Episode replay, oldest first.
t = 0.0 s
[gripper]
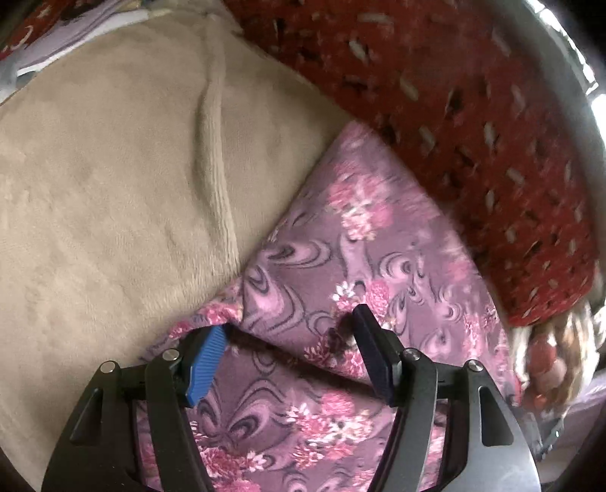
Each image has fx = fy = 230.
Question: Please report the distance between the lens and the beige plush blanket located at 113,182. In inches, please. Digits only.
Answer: 4.3

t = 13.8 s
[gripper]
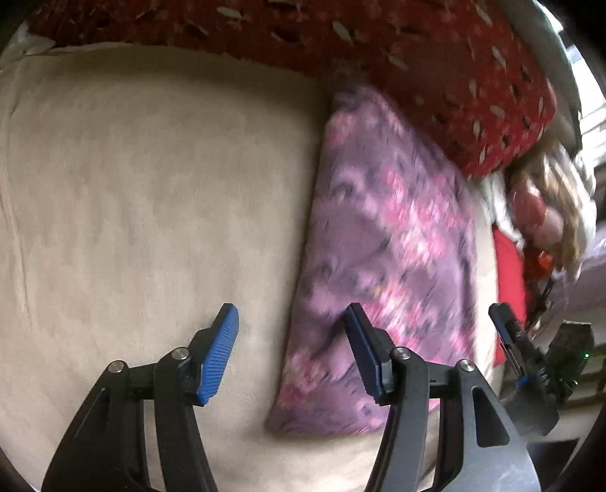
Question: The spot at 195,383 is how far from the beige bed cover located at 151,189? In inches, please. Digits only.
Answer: 4.6

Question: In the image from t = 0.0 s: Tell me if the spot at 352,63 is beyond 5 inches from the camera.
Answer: Yes.

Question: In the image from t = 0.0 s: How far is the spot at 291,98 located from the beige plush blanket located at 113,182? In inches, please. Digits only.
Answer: 7.5

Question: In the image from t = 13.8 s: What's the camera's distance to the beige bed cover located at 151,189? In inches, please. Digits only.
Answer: 4.9

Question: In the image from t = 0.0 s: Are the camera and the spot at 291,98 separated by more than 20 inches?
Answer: No.

